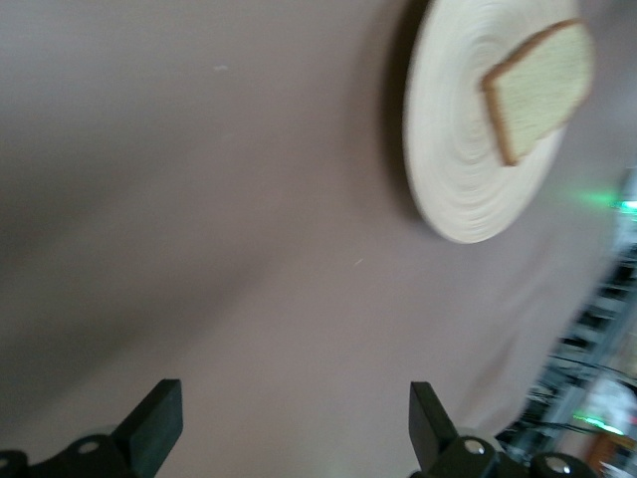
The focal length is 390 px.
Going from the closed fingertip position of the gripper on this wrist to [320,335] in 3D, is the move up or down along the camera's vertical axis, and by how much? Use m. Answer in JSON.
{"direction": "down", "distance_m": 0.027}

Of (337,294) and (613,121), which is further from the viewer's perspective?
(613,121)

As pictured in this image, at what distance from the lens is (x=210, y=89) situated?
246 millimetres

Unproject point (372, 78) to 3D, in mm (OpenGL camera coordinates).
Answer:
(43, 140, -326)

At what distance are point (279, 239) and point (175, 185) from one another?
94mm

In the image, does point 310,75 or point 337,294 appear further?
point 337,294

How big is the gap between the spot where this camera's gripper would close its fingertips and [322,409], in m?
0.273

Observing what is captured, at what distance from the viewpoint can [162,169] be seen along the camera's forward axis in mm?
242

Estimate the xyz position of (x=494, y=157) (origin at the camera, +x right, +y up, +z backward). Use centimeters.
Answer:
(20.8, 10.3, -46.2)

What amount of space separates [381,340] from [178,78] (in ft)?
1.094

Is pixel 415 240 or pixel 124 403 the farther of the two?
pixel 415 240

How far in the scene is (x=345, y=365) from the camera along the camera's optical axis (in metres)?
0.413

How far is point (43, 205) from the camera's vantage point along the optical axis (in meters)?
0.209

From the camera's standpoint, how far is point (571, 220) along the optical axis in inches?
27.68

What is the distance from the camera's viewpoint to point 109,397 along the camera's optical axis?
0.861 feet

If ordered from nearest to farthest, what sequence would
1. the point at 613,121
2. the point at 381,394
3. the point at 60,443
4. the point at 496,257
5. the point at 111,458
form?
the point at 111,458
the point at 60,443
the point at 381,394
the point at 496,257
the point at 613,121

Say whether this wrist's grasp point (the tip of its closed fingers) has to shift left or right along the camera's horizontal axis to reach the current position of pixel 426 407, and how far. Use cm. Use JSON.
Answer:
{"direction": "right", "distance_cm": 4.5}

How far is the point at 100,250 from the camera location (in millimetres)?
233

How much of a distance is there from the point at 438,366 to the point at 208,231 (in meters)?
0.408

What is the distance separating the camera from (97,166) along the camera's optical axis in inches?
8.64

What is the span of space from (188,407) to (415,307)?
276 millimetres

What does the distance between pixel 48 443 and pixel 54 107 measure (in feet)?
0.683

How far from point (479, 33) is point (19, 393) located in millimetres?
471

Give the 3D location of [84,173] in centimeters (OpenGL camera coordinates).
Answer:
(-13.4, 3.9, -21.6)

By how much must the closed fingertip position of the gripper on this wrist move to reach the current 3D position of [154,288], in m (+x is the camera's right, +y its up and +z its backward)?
(-0.103, 0.032, -0.096)

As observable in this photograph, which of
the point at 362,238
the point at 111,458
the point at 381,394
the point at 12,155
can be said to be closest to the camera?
the point at 111,458

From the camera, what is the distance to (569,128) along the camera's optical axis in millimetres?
590
